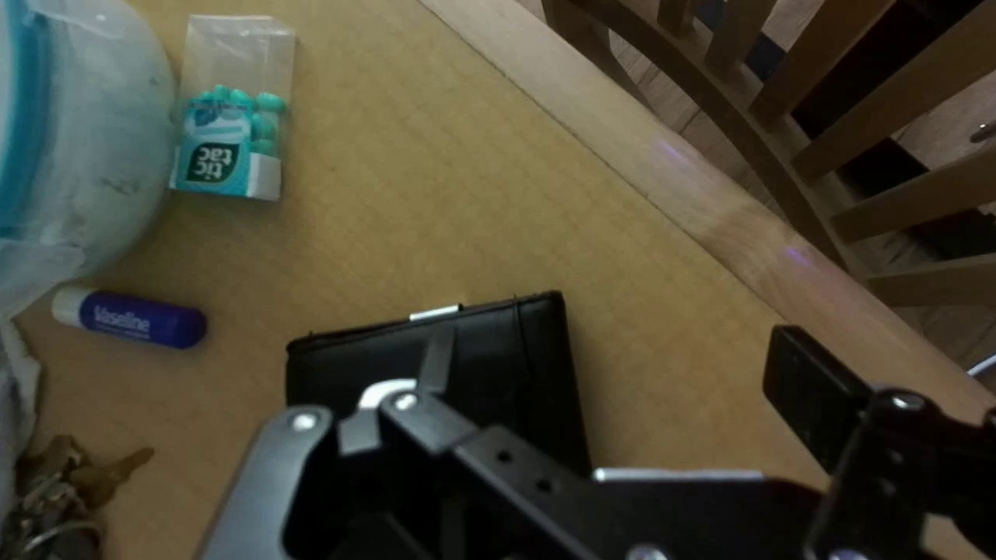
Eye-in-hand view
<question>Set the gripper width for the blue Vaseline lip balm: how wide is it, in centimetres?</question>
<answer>about 1.8 cm</answer>
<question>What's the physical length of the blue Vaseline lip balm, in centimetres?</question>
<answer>about 7.2 cm</answer>
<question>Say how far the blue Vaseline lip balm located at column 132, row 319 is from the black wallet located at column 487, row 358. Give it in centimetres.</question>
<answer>about 15.8 cm</answer>
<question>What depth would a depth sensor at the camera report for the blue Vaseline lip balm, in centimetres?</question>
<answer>about 24.1 cm</answer>
